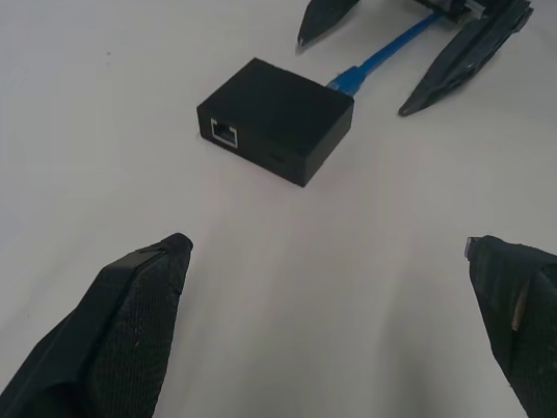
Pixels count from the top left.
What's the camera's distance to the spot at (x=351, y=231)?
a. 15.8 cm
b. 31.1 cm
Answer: a
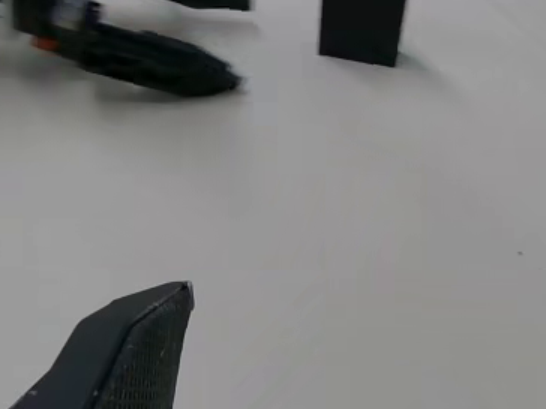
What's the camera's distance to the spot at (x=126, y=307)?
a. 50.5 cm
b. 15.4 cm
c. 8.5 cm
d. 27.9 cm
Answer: c
